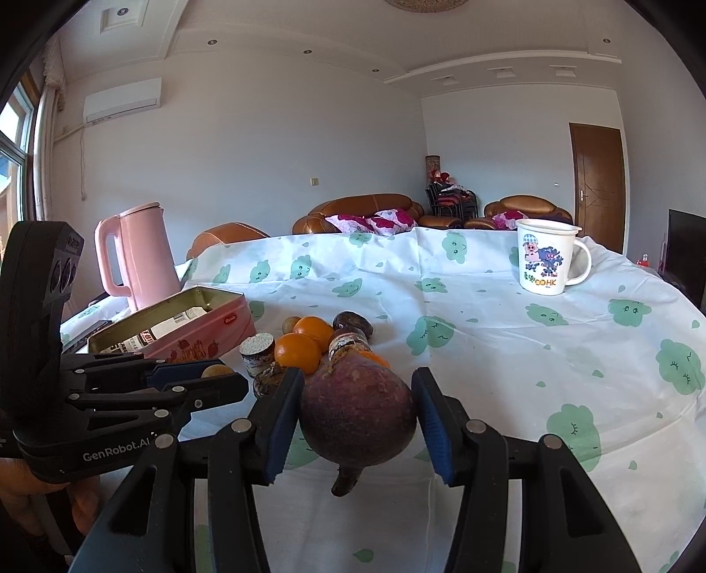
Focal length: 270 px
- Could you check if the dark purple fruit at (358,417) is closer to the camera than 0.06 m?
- nope
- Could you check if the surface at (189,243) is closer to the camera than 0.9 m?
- nope
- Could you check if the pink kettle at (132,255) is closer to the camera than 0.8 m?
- yep
